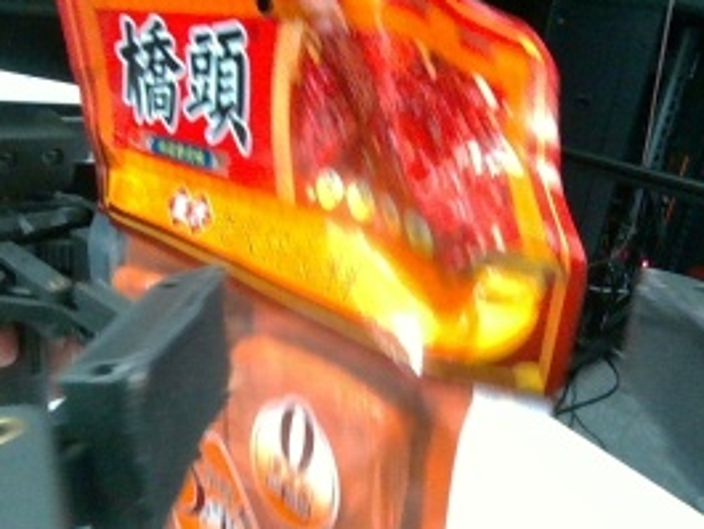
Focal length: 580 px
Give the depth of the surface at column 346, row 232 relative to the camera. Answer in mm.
150 millimeters
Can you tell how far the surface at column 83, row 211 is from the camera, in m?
0.258 meters
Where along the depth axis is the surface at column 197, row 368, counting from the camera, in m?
0.087 meters
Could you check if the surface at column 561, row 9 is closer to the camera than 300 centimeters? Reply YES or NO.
YES
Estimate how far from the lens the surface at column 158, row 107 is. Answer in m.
0.177 meters
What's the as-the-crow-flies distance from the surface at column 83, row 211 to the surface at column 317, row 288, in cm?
15.3 centimeters
